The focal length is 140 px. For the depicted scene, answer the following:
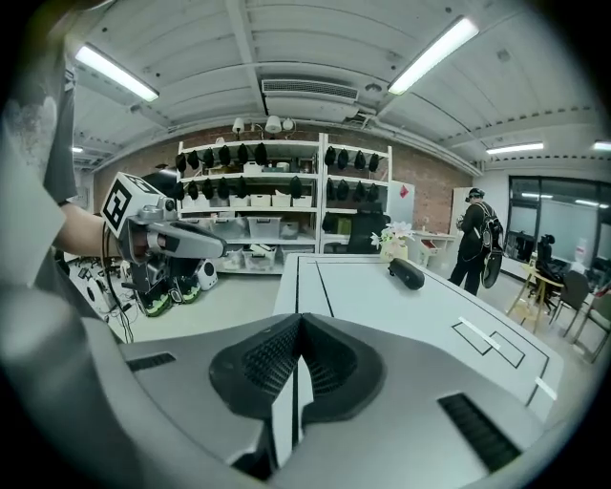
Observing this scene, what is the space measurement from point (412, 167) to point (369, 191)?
1788 mm

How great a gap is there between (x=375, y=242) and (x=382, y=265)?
0.13m

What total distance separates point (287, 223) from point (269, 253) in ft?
1.46

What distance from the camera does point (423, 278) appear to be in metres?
0.34

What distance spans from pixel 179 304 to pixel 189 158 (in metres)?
1.78

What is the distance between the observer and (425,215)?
263.0cm

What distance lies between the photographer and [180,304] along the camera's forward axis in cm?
122.5

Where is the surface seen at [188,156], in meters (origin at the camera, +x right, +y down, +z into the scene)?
(-1.529, -1.130, 1.415)

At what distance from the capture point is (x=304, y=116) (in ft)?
6.21

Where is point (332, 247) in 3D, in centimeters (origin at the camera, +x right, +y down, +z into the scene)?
(34.9, 7.0, 181.3)

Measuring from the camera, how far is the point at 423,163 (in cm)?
239.4

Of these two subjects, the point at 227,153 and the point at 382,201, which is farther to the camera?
the point at 382,201

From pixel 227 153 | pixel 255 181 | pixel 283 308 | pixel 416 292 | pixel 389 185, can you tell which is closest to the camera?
pixel 283 308

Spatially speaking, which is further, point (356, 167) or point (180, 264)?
point (356, 167)

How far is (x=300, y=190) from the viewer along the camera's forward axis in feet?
5.54

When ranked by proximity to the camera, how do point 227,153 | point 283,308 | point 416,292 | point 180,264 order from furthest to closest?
point 227,153, point 416,292, point 283,308, point 180,264

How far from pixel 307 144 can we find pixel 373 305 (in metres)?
1.91

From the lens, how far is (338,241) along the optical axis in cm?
191.1

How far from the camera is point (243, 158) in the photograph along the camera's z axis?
1.52m

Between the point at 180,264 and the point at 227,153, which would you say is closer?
the point at 180,264

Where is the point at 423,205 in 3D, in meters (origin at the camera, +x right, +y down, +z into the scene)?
(2.575, -0.796, 2.584)

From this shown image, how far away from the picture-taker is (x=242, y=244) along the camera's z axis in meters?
1.83

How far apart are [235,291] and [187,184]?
64.18 inches
